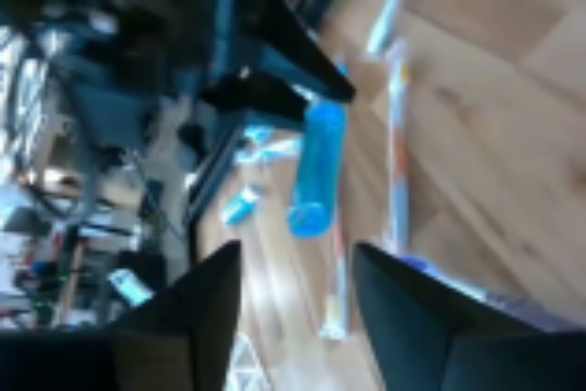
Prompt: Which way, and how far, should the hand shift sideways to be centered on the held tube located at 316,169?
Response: 1.0 centimetres right

